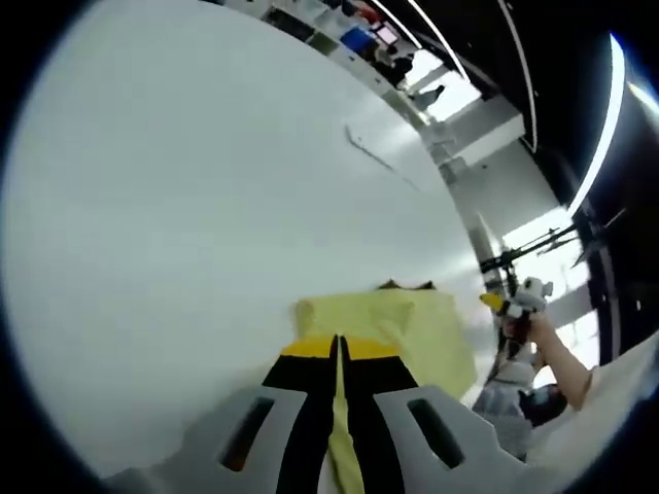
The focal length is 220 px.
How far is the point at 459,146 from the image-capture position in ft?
11.34

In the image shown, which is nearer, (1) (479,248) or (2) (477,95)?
(1) (479,248)

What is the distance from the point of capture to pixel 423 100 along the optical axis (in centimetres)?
334.0

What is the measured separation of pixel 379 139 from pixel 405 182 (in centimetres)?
12.7

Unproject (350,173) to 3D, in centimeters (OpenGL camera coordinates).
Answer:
(1.8, 10.3, -31.3)

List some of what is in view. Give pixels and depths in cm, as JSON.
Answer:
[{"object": "pale yellow garment", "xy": [412, 325], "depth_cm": 24.9}, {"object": "white table", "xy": [206, 185], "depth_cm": 14.8}]

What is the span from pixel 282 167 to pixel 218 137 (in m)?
0.08

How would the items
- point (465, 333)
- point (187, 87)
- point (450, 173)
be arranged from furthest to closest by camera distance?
1. point (450, 173)
2. point (465, 333)
3. point (187, 87)

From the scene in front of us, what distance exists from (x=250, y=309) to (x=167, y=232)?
0.08 meters

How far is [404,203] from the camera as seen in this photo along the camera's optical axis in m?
0.41

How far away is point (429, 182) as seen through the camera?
67.6 cm

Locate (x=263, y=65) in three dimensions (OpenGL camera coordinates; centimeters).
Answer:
(-13.9, 32.9, -28.7)

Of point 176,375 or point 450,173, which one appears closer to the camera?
point 176,375

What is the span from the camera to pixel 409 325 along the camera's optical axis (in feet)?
0.80

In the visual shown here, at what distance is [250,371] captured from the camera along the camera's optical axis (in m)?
0.12

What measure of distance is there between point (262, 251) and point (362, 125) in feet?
1.40

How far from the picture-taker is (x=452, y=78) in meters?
3.90

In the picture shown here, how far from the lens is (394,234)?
329 millimetres
